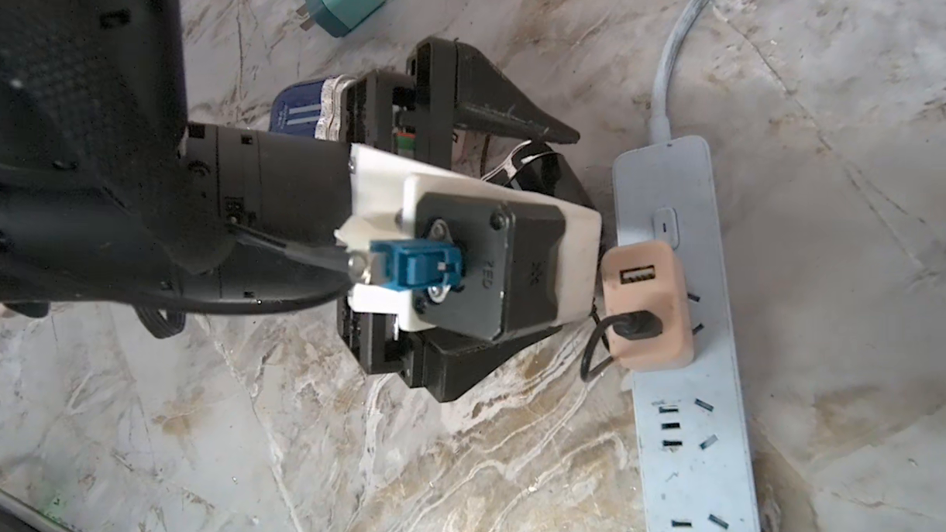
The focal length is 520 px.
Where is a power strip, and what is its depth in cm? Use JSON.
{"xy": [691, 408], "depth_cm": 21.1}
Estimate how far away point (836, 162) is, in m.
0.229
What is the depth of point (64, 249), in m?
0.142
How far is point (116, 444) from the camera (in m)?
0.400
